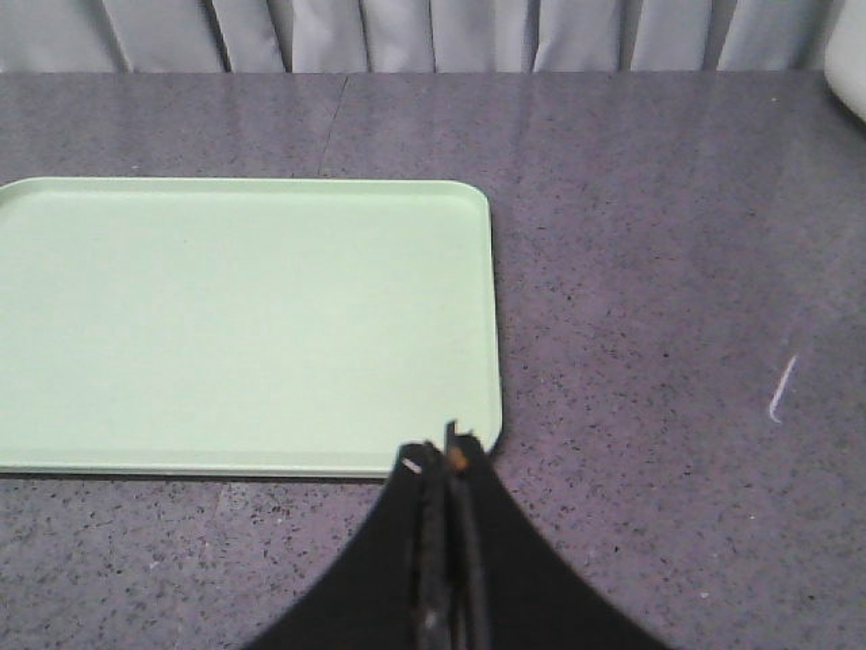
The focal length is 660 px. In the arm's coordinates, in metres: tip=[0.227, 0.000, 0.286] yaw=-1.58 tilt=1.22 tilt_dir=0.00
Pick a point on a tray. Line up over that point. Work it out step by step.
Tray: pixel (199, 325)
Going straight down, the gripper lands: below the picture
Offset right in the picture ~ -0.151 m
Offset up in the picture ~ 0.236 m
Picture right, in the arm's axes = (cos(yaw), sin(yaw)) = (cos(-1.58), sin(-1.58)) = (-0.009, -1.000)
Picture up, in the arm's axes = (-sin(yaw), cos(yaw)) = (1.000, -0.009)
Move = offset right * picture right + offset up * picture up = -0.151 * (-0.009, -1.000) + 0.236 * (1.000, -0.009) = (0.237, 0.149) m
Target = tip + move = (0.227, 0.000) + (0.237, 0.149) = (0.464, 0.149) m
Distance to move = sqrt(0.237**2 + 0.149**2) = 0.280 m
Lined up already (within 0.02 m)? 0.280 >= 0.02, so no
